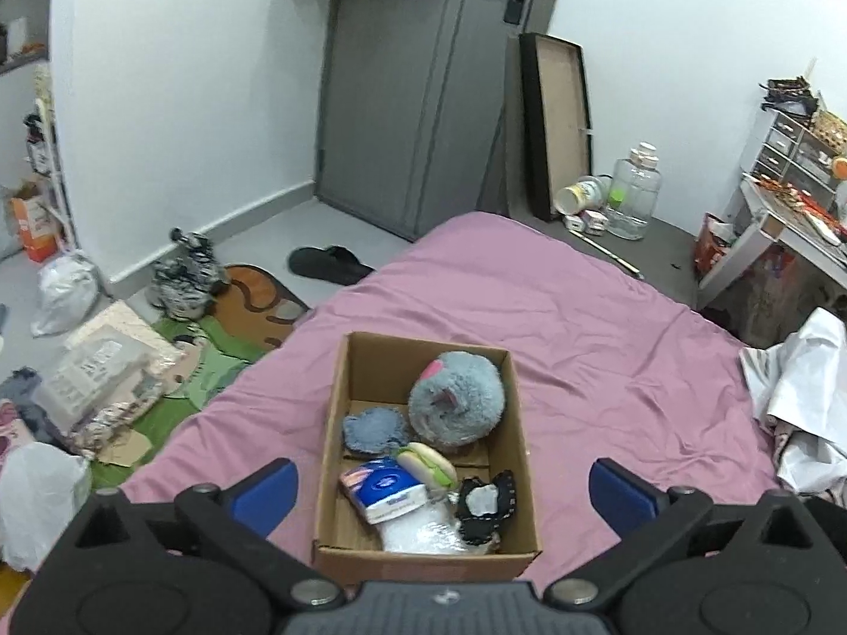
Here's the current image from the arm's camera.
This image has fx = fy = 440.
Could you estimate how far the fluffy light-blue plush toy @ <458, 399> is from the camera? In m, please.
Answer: About 0.36 meters
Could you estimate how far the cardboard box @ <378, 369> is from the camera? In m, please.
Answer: About 0.42 meters
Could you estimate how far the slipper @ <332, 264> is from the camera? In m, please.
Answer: About 1.29 meters
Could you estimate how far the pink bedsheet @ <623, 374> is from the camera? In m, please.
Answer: About 0.55 meters
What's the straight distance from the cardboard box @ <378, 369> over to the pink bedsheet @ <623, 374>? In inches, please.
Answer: About 13 inches
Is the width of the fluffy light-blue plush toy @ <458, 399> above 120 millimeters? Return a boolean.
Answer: False
